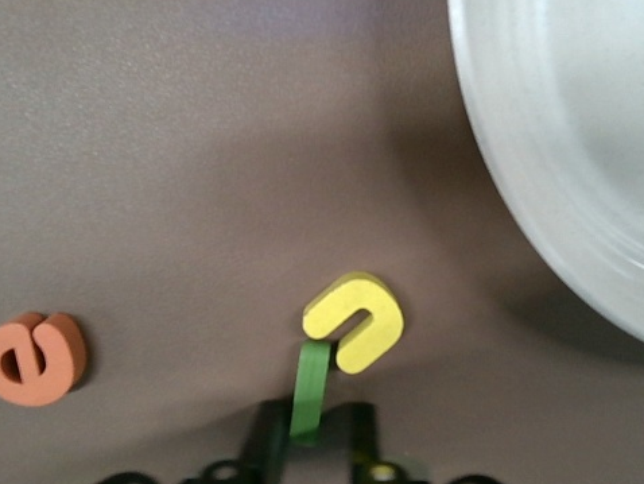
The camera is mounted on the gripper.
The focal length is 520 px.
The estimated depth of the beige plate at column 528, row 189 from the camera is 11.8 centimeters.
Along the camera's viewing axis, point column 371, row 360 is 14.5 centimeters out.
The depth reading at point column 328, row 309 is 14.3 centimeters.
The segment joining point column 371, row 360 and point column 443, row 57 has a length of 8.4 centimeters.
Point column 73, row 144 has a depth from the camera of 14.1 centimeters.
